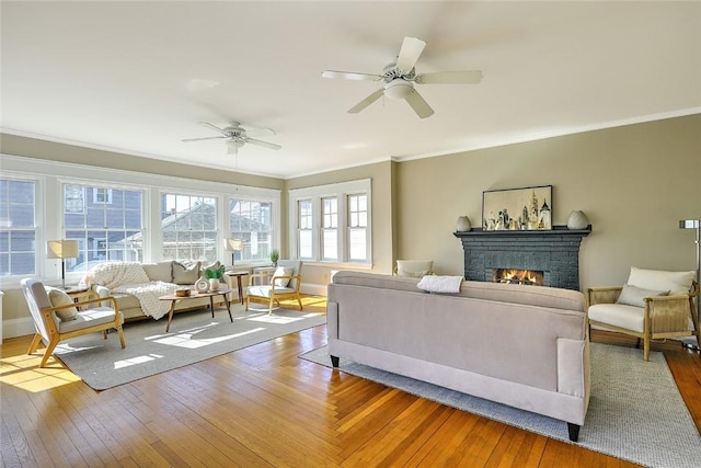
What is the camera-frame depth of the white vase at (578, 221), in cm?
457.8
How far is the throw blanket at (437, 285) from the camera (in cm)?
256.8
